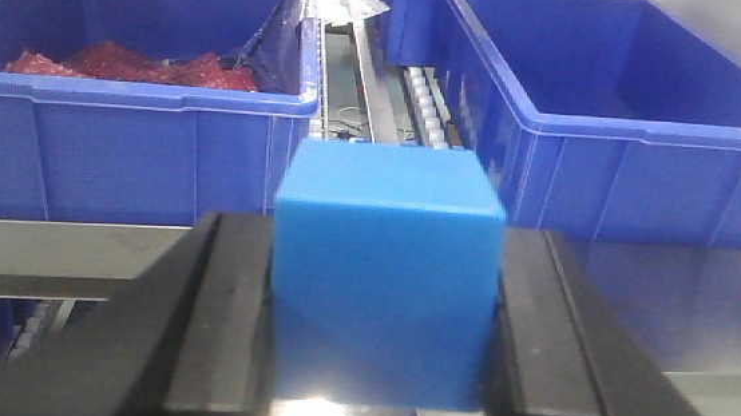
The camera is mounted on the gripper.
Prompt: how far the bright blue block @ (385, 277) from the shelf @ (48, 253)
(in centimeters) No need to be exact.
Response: Just about 60 centimeters.

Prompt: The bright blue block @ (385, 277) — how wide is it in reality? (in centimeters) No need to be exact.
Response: 3 centimeters or so.

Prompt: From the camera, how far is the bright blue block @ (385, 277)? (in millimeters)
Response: Approximately 96 millimeters.

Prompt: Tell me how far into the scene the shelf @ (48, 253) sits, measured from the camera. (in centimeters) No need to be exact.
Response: The shelf @ (48, 253) sits about 61 centimeters away.

